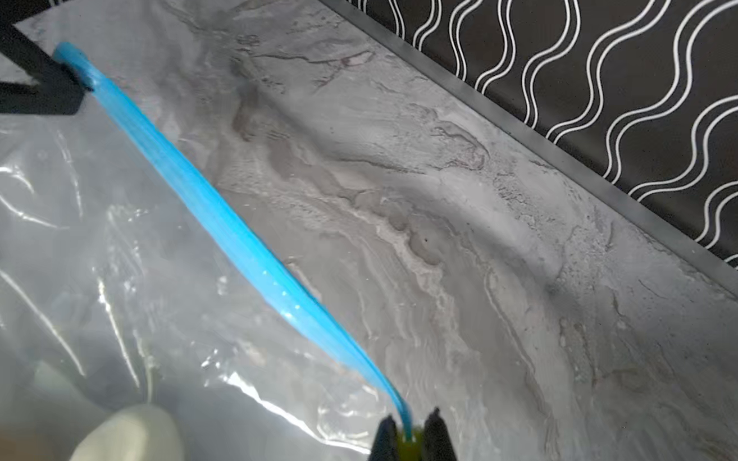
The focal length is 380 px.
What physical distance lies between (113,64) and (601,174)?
0.437 m

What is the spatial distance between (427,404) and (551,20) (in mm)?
267

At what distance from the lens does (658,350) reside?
219mm

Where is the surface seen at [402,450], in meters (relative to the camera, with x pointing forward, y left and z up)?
(0.087, -0.008, -0.047)

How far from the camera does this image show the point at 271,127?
0.316m

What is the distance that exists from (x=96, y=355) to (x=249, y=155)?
0.507 feet

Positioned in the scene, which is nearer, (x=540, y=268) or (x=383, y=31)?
(x=540, y=268)

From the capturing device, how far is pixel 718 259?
0.260 meters

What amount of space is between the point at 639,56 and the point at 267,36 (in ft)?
1.033

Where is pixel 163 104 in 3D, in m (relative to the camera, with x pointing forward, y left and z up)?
(0.334, 0.169, 0.099)

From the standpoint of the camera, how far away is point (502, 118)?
33.0cm

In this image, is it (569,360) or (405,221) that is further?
(405,221)

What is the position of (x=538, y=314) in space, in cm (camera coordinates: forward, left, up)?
(23.4, -11.0, -5.1)

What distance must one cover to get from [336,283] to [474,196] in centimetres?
11.8

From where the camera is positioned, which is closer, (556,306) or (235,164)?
(556,306)

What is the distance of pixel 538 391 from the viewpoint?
214mm

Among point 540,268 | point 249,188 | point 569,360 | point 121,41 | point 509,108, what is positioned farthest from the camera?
point 121,41

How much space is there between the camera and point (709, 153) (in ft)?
0.764

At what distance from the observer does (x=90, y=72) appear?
20.1 cm

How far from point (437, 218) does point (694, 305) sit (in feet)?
0.592

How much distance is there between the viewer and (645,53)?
230 mm

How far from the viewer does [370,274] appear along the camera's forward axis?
254 mm

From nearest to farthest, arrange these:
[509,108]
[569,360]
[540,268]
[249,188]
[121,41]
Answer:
[569,360]
[540,268]
[249,188]
[509,108]
[121,41]
